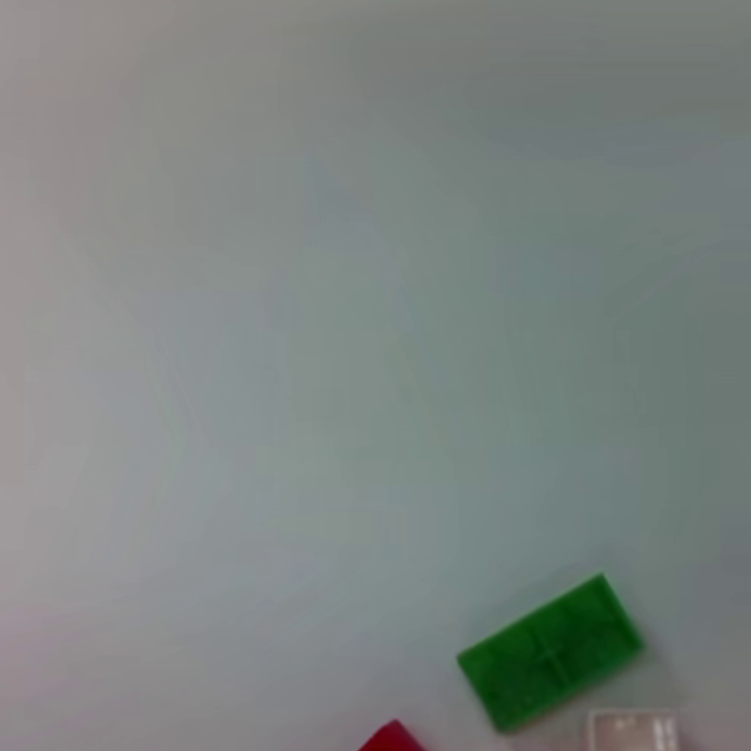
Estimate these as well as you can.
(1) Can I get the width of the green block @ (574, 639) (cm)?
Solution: roughly 1.7 cm
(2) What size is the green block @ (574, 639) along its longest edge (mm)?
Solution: roughly 32 mm
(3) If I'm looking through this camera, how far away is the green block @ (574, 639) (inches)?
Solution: roughly 8.2 in
